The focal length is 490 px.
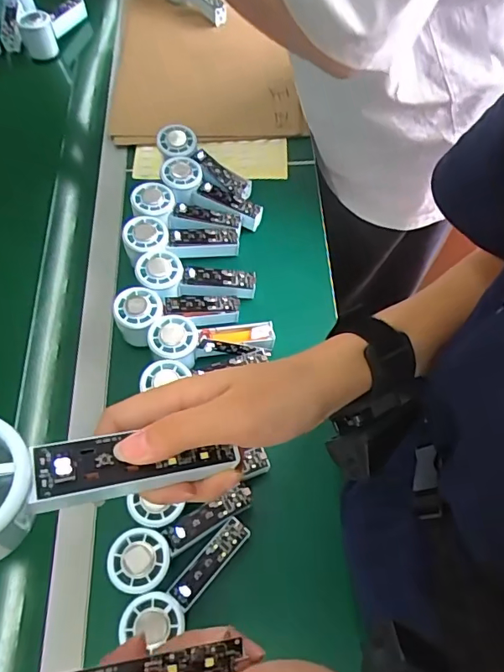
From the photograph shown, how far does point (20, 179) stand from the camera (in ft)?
3.48

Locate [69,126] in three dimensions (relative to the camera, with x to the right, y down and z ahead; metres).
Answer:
(-0.368, -0.423, 1.008)

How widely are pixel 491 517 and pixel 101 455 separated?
17.8cm

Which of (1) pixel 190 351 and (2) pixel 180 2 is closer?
(1) pixel 190 351

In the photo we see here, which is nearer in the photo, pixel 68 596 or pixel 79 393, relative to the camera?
pixel 68 596

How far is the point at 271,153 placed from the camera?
2.453 feet

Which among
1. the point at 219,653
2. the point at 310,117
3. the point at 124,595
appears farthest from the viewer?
the point at 310,117

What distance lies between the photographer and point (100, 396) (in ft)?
2.35

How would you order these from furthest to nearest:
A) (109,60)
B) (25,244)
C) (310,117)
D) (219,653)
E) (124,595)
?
(25,244) > (109,60) > (310,117) > (124,595) > (219,653)

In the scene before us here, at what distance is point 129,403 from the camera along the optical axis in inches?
9.90

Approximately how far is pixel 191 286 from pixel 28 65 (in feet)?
1.84

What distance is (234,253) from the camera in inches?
26.42

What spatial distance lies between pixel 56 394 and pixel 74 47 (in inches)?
27.92

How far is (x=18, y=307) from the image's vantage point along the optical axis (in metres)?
1.30

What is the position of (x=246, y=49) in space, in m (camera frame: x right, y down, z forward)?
(-0.009, -0.473, 0.821)

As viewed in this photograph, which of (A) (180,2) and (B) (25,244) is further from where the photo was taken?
(B) (25,244)

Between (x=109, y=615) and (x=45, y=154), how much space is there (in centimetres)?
91.8

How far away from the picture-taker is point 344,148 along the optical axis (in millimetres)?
671

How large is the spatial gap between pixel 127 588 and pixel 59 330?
13.13 inches

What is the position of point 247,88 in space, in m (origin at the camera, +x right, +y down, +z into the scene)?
(-0.007, -0.458, 0.920)

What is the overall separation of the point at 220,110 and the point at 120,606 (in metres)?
0.89

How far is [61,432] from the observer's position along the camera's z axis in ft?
1.88

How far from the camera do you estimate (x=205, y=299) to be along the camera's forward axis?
2.014 ft
